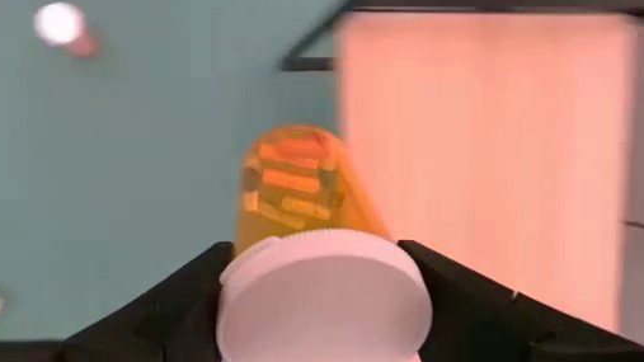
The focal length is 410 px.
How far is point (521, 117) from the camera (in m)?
0.250
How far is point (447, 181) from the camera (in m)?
0.245
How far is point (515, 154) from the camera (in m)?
0.252
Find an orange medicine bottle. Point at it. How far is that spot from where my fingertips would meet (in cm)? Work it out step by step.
Where the fingertips would meet: pixel (313, 255), depth ≈ 10.9 cm
Orange medicine bottle: pixel (327, 310), depth ≈ 8.3 cm
Forward = object depth − fingertip depth = 8.3 − 10.9 = -2.6 cm
Right of the fingertips ≈ 0.0 cm
Down from the fingertips ≈ 0.7 cm
Distance = √(forward² + right² + down²) = √((-2.6)² + 0.0² + 0.7²) = 2.7 cm
